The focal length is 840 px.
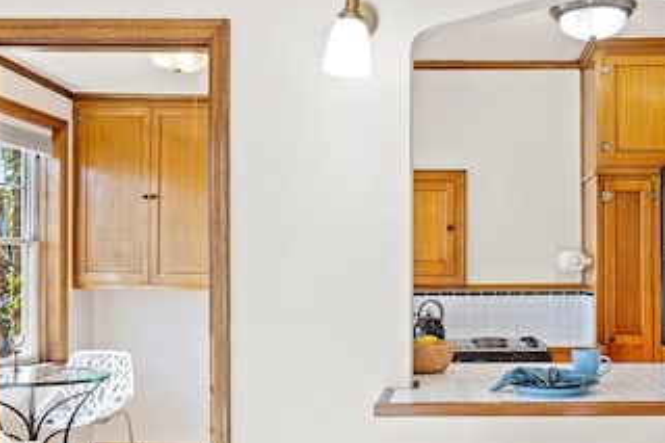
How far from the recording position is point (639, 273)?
4498 millimetres

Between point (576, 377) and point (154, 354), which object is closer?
point (576, 377)

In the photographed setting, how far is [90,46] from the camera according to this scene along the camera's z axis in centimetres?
281

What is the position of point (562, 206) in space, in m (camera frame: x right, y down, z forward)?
(1.43, -0.09, 5.10)

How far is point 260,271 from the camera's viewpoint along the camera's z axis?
2.62 metres

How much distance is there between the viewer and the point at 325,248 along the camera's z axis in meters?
2.61

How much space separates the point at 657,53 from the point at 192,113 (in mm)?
2944

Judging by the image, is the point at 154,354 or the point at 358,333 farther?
the point at 154,354

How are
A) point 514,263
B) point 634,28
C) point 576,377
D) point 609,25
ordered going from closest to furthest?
point 576,377 < point 609,25 < point 634,28 < point 514,263

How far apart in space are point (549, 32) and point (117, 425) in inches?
148

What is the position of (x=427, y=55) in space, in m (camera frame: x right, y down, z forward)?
(0.59, -1.02, 5.19)

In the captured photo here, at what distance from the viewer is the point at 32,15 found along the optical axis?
108 inches

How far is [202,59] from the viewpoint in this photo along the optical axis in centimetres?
474

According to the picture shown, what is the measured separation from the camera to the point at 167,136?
567cm

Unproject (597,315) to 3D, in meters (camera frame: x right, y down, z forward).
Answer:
(1.49, 0.52, 4.54)

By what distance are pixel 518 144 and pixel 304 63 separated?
281 cm

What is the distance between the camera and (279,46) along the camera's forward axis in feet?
8.73

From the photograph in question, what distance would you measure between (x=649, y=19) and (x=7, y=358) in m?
4.11

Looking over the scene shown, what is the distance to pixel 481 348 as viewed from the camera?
4.53 metres

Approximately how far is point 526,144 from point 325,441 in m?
3.11

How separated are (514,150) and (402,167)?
2744mm

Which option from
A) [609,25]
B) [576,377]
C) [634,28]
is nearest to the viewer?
[576,377]
